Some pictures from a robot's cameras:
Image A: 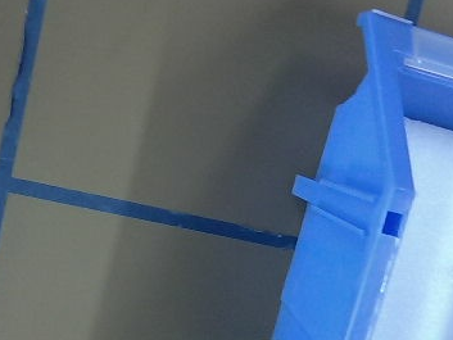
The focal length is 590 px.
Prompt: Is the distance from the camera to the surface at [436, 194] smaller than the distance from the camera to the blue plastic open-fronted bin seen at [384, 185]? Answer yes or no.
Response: no

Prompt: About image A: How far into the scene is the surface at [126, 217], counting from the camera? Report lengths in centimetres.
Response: approximately 38.3 cm

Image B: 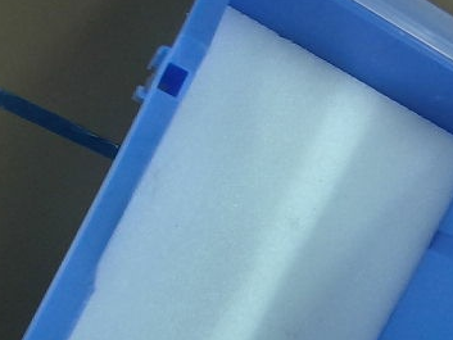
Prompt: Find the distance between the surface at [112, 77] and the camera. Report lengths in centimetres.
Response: approximately 34.4 cm

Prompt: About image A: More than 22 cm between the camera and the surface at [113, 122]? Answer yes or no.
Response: yes

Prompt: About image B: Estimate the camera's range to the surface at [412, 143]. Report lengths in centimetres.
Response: approximately 35.8 cm

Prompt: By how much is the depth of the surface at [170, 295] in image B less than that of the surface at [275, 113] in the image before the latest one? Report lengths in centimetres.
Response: 5.4 cm

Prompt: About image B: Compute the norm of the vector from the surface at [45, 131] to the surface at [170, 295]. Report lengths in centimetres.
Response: approximately 11.9 cm

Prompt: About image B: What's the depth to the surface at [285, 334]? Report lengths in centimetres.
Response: approximately 35.3 cm

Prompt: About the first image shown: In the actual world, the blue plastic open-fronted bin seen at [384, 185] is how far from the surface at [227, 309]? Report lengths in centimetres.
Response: approximately 17.1 cm

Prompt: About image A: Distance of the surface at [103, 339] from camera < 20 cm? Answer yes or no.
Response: no

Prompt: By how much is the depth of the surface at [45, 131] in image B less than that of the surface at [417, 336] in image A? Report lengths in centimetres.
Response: 6.4 cm

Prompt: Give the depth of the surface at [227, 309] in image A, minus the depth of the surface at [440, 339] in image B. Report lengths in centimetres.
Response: 8.2 cm

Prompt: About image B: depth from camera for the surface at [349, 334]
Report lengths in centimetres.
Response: approximately 36.0 cm

